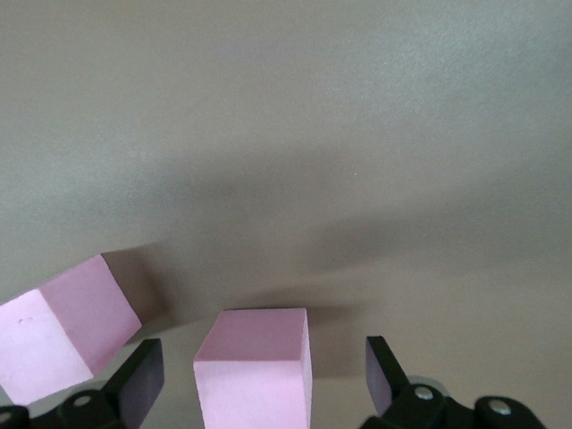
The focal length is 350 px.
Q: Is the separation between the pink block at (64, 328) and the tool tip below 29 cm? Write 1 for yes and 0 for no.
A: 1
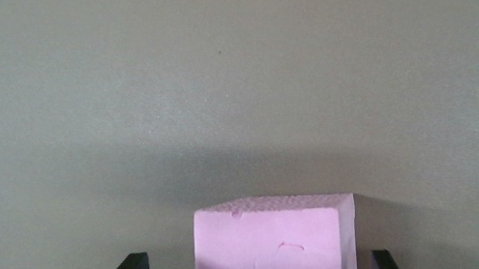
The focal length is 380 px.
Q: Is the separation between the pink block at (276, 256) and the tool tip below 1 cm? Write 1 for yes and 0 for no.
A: 0
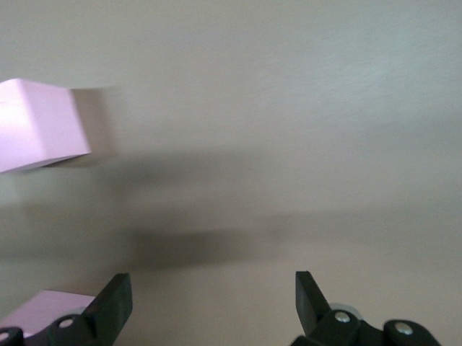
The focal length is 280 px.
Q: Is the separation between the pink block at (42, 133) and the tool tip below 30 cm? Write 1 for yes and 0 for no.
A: 1
